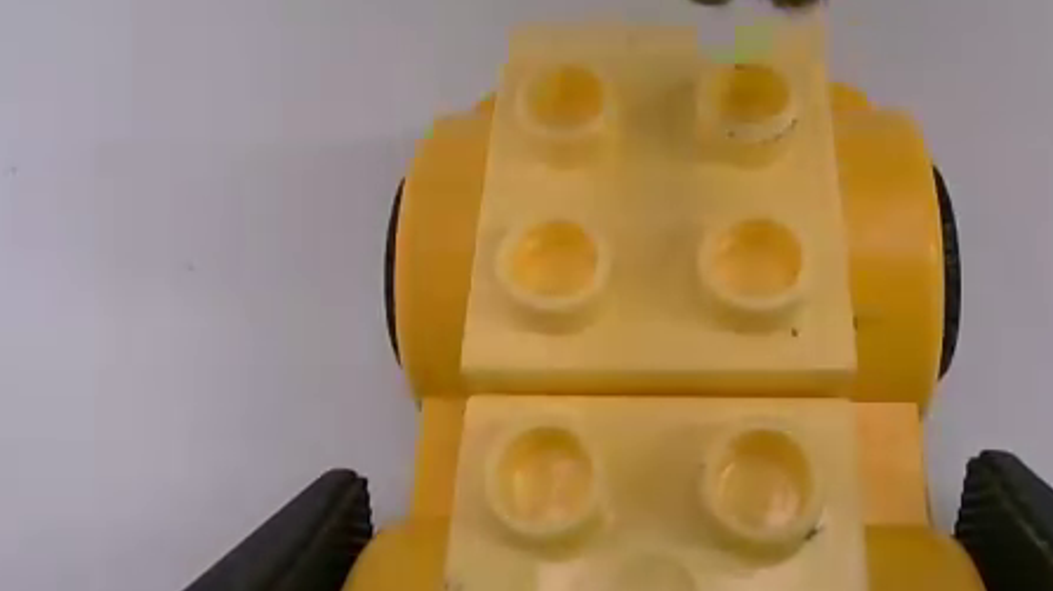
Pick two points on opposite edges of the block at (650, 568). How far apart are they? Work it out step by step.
True size: about 3.0 cm
Opposite edges: (446, 568), (865, 568)
Size in the image = 865 - 446 = 419 px
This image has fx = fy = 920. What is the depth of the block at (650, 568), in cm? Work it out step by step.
Distance from the camera = focal length * true size / size in the image = 920 * 3.0 / 419 = 6.6 cm
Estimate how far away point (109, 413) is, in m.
0.12
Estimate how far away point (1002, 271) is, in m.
0.12
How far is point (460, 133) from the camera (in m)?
0.09
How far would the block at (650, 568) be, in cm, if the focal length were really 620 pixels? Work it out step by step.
Distance from the camera = focal length * true size / size in the image = 620 * 3.0 / 419 = 4.4 cm
